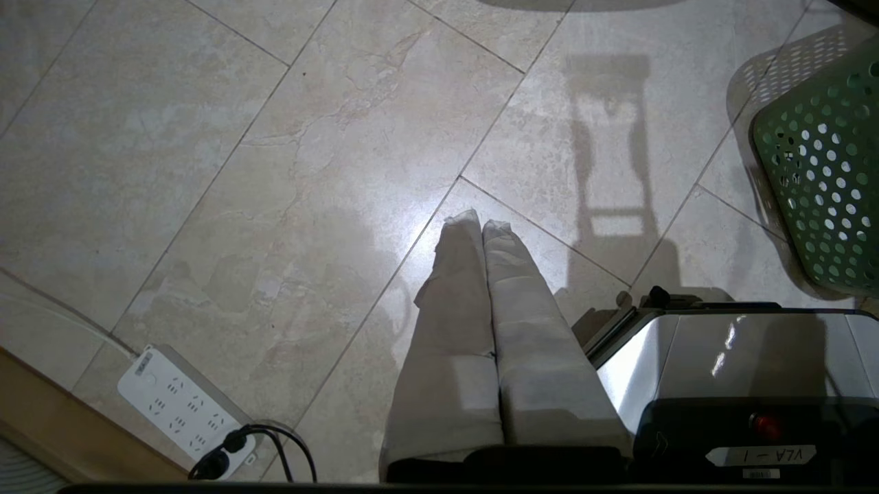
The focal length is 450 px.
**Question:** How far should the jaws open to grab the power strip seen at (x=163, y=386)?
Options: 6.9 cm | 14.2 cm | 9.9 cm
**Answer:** 9.9 cm

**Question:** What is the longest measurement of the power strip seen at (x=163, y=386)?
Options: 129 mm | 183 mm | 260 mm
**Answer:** 183 mm

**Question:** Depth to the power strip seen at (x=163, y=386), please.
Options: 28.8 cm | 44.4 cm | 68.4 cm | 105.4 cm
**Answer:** 68.4 cm

